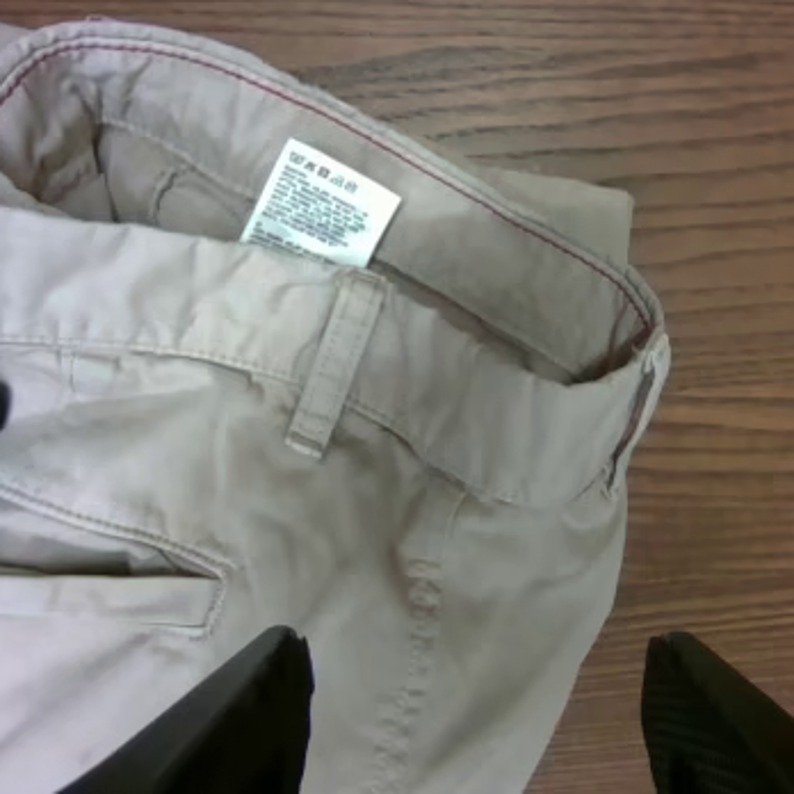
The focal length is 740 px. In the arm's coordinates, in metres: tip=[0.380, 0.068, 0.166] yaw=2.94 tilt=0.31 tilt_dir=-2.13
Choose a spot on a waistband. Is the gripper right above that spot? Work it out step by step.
Waistband: at (434, 382)
Going straight down, the gripper lands at: (427, 445)
Error right in the image ≈ 0.003 m
Error up in the image ≈ 0.021 m
Image right, in the arm's axes = (cos(yaw), sin(yaw)) = (cos(2.94), sin(2.94)) = (-0.980, 0.200)
Image up, in the arm's axes = (-sin(yaw), cos(yaw)) = (-0.200, -0.980)
Move = error right × image right + error up × image up = 0.003 × (-0.980, 0.200) + 0.021 × (-0.200, -0.980) = (-0.007, -0.020) m
Goal = tip + move = (0.380, 0.068) + (-0.007, -0.020) = (0.373, 0.048) m
Length of the move = √((-0.007)² + (-0.020)²) = 0.021 m
Lined up (within 0.02 m)? 0.021 ≥ 0.02, so no
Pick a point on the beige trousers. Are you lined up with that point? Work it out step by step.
Beige trousers: at (208, 516)
Going straight down, the gripper lands at: (427, 445)
Error right in the image ≈ -0.066 m
Error up in the image ≈ -0.019 m
Image right, in the arm's axes = (cos(yaw), sin(yaw)) = (cos(2.94), sin(2.94)) = (-0.980, 0.200)
Image up, in the arm's axes = (-sin(yaw), cos(yaw)) = (-0.200, -0.980)
Move = error right × image right + error up × image up = -0.066 × (-0.980, 0.200) + (-0.019) × (-0.200, -0.980) = (0.068, 0.005) m
Goal = tip + move = (0.380, 0.068) + (0.068, 0.005) = (0.448, 0.073) m
Length of the move = √(0.068² + 0.005²) = 0.068 m
Lined up (within 0.02 m)? 0.068 ≥ 0.02, so no
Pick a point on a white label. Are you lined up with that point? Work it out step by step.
White label: at (322, 208)
Going straight down, the gripper lands at: (427, 445)
Error right in the image ≈ -0.031 m
Error up in the image ≈ 0.074 m
Image right, in the arm's axes = (cos(yaw), sin(yaw)) = (cos(2.94), sin(2.94)) = (-0.980, 0.200)
Image up, in the arm's axes = (-sin(yaw), cos(yaw)) = (-0.200, -0.980)
Move = error right × image right + error up × image up = -0.031 × (-0.980, 0.200) + 0.074 × (-0.200, -0.980) = (0.016, -0.079) m
Goal = tip + move = (0.380, 0.068) + (0.016, -0.079) = (0.396, -0.011) m
Length of the move = √(0.016² + (-0.079)²) = 0.081 m
Lined up (within 0.02 m)? 0.081 ≥ 0.02, so no
